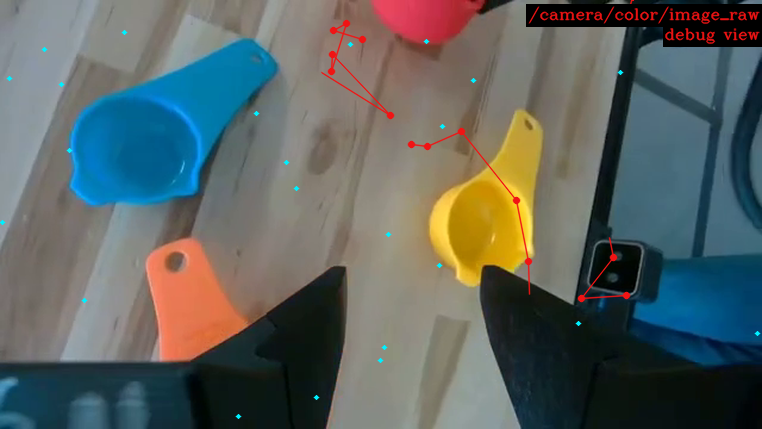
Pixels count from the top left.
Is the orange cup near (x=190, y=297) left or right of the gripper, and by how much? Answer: 4.3 inches left.
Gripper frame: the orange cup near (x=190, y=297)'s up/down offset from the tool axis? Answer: 2.0 inches down.
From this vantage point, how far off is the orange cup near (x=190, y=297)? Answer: 7.7 inches.
